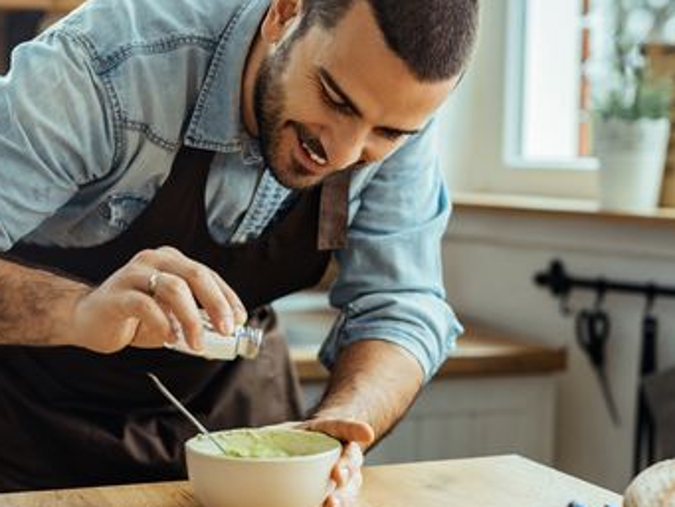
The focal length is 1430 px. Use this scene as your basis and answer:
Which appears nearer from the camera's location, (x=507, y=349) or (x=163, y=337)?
(x=163, y=337)

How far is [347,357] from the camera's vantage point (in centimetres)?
165

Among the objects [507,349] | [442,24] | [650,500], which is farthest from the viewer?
[507,349]

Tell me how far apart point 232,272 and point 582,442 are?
1040 millimetres

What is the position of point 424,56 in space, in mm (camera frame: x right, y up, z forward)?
(84, 190, 1390)

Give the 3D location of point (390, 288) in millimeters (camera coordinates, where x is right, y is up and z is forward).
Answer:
(63, -41, 1708)

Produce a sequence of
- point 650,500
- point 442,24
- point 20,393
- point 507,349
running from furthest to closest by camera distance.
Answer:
point 507,349 > point 20,393 > point 442,24 > point 650,500

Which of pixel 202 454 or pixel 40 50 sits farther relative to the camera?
pixel 40 50

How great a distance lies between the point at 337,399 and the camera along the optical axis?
154cm

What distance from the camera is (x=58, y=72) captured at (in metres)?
1.48

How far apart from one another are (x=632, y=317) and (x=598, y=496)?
105 centimetres

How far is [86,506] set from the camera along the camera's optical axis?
128 cm

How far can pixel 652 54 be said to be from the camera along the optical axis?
2.37m

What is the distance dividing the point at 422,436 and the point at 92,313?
1.27 meters

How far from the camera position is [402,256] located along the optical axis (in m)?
1.72

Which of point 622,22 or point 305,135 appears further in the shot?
point 622,22

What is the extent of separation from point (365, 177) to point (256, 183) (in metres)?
0.14

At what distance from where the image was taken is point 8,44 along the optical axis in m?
2.83

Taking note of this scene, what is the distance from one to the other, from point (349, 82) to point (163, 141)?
0.27 meters

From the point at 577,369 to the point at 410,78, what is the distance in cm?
123

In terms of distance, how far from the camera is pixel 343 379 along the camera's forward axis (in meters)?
1.60

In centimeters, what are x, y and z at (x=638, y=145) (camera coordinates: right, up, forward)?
(48, 17, 230)

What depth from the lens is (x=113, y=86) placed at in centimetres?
152
